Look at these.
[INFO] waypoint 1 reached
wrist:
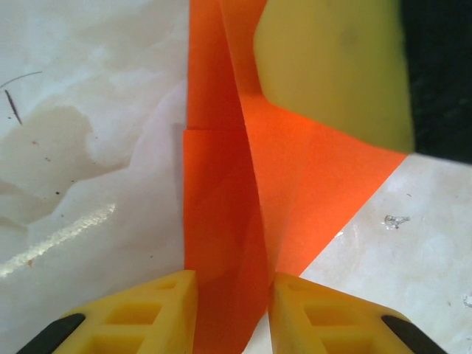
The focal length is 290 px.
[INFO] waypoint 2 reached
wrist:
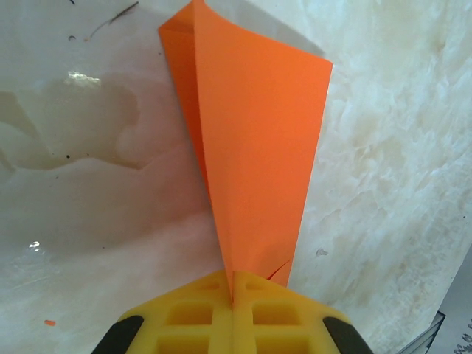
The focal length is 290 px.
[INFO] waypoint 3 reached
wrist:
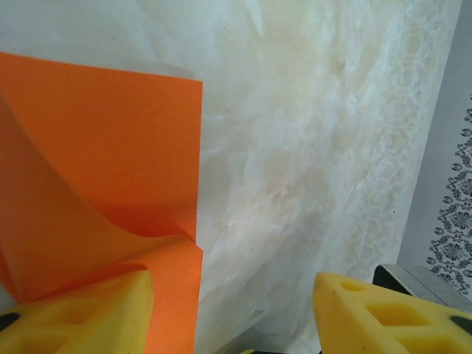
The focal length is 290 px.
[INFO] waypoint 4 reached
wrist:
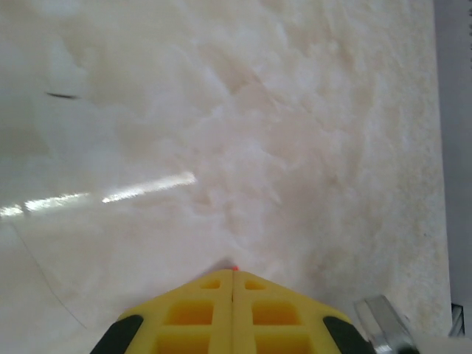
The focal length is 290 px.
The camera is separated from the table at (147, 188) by 15.5 cm.
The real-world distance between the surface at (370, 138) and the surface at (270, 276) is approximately 21.0 cm.
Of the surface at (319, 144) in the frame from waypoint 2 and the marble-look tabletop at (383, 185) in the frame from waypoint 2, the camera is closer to the surface at (319, 144) in the frame from waypoint 2.
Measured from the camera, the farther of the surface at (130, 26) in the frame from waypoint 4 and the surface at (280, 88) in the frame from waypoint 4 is the surface at (280, 88) in the frame from waypoint 4.
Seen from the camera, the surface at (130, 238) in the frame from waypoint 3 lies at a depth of 8.8 cm.
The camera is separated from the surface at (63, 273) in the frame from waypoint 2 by 9.5 cm.
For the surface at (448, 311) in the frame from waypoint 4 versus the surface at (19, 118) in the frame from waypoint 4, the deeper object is the surface at (448, 311) in the frame from waypoint 4.
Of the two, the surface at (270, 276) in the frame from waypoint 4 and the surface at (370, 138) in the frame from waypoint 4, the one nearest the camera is the surface at (270, 276) in the frame from waypoint 4.
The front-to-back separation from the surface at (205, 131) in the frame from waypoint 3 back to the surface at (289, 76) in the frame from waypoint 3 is 3.2 cm.
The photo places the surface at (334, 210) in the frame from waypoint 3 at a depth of 21.9 cm.
